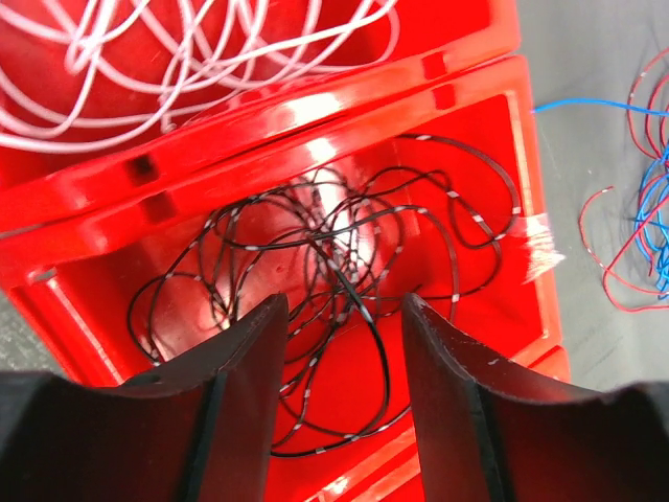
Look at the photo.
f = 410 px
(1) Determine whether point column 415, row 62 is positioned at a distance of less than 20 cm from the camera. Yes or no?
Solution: yes
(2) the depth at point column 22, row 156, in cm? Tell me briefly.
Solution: Point column 22, row 156 sits 12.2 cm from the camera.
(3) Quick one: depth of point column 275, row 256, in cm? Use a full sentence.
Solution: In camera coordinates, point column 275, row 256 has a depth of 19.4 cm.
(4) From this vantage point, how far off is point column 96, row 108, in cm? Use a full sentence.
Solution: From the look of it, point column 96, row 108 is 15.0 cm from the camera.
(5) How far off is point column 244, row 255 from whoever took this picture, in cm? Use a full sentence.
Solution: Point column 244, row 255 lies at roughly 18.7 cm from the camera.
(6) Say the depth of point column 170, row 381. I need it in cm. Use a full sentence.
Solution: Seen from the camera, point column 170, row 381 lies at a depth of 7.2 cm.
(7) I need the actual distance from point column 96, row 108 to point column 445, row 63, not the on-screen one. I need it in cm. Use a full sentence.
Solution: A straight line from point column 96, row 108 to point column 445, row 63 would be 12.5 cm long.
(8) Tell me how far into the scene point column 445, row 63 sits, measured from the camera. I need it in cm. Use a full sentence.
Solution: From the look of it, point column 445, row 63 is 12.4 cm from the camera.
